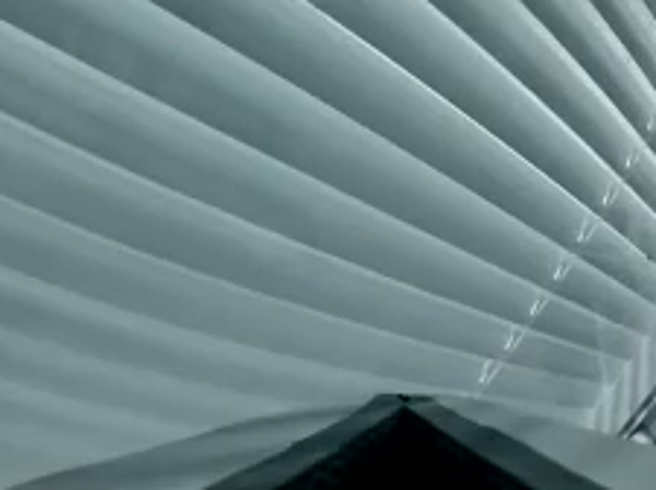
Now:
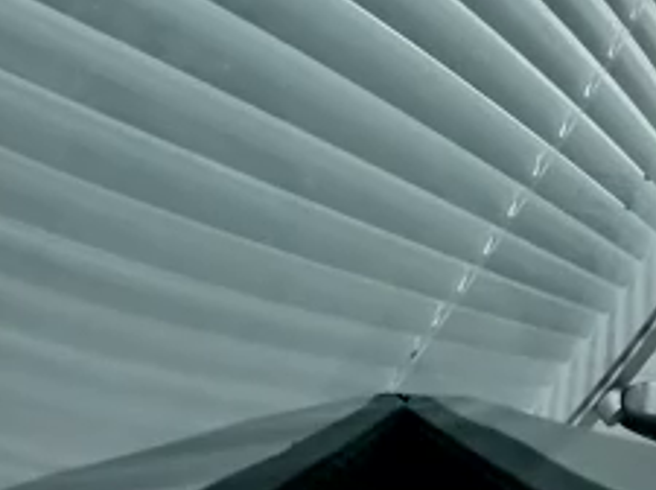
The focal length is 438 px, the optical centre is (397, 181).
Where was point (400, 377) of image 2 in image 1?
hidden
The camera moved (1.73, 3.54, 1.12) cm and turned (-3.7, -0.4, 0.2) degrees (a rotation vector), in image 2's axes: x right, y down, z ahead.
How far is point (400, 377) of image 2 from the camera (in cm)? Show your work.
Same point in image 1: hidden, so can't triangulate
Depth by eye ≈ 23.0 cm
